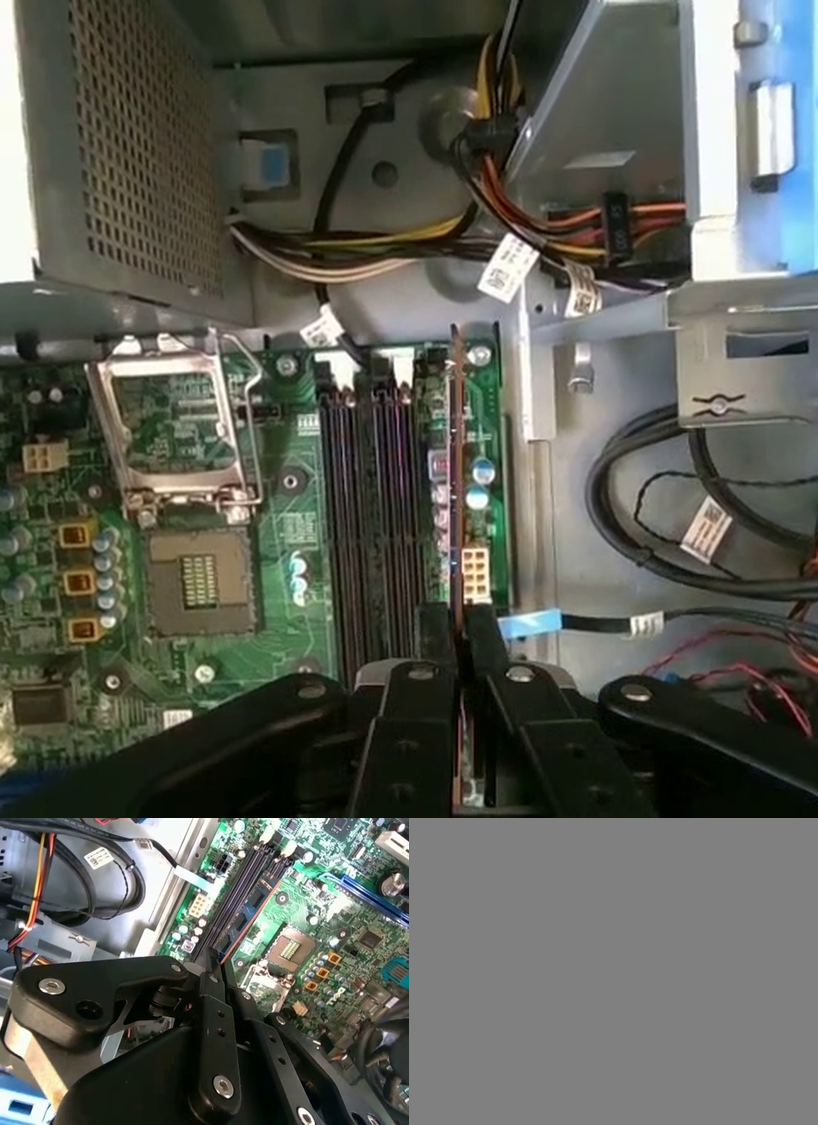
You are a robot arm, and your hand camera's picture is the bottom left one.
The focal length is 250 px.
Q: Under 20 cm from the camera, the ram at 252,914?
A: yes
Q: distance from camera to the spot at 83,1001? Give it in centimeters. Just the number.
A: 6.9
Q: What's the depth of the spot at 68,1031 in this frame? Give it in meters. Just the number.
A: 0.062
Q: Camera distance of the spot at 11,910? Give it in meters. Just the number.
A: 0.197
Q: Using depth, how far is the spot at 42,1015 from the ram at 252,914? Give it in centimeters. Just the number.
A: 11.1
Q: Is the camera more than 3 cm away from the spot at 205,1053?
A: yes
